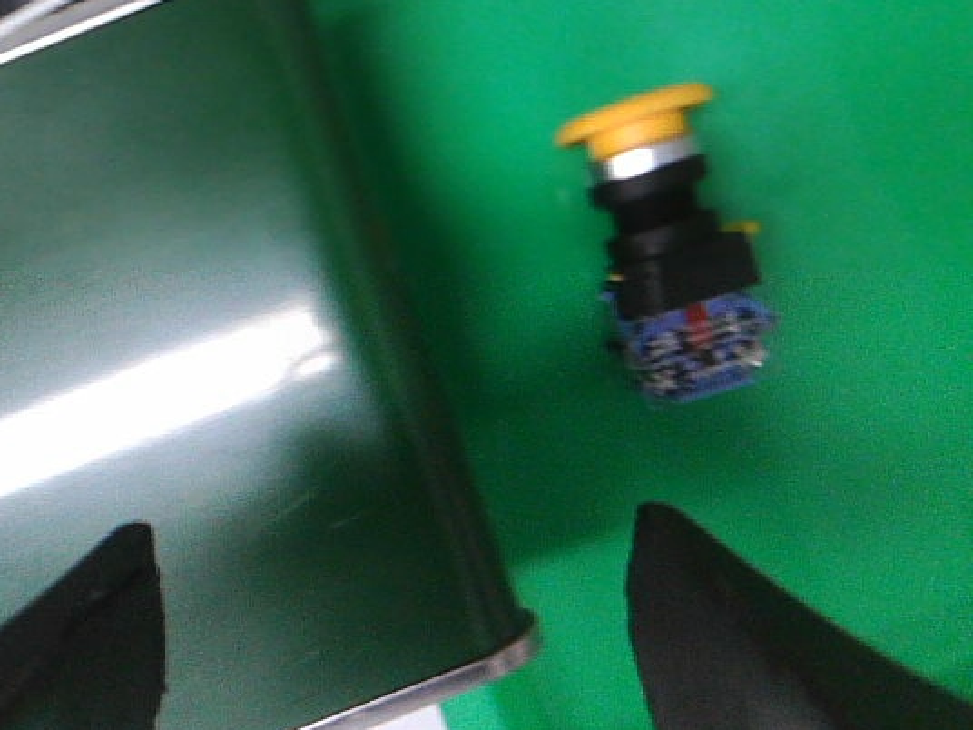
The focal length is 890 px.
1. Tell me whether the jaws would still fall short of the button at (x=668, y=242) once pushed 0.075 m along their axis.
A: No B: Yes
B
2. would 0.17 m of forward travel leave the gripper short of the dark green belt at (x=102, y=342)
A: No B: Yes
A
3. From the wrist cam's point of view, where is the dark green belt at (x=102, y=342) relative to the gripper's aim, horizontally and vertically?
A: 0.063 m right / 0.004 m up B: 0.063 m left / 0.004 m up
B
